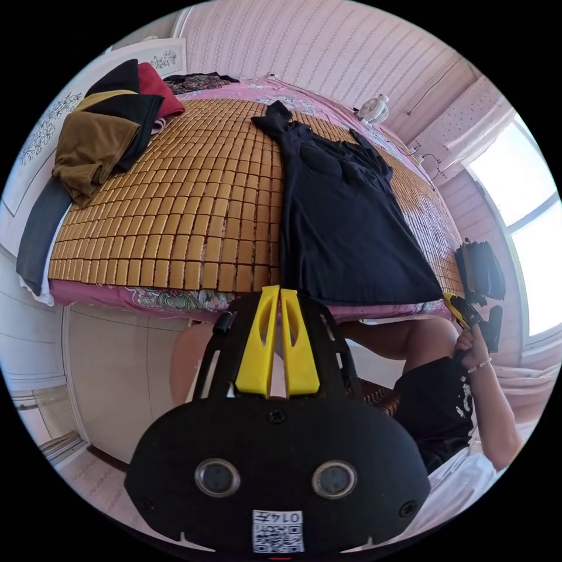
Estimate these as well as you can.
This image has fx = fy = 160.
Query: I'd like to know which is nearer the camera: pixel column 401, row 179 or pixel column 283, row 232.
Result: pixel column 283, row 232
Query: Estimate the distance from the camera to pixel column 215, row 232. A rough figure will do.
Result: 237 mm
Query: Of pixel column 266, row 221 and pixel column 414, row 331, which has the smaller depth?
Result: pixel column 266, row 221
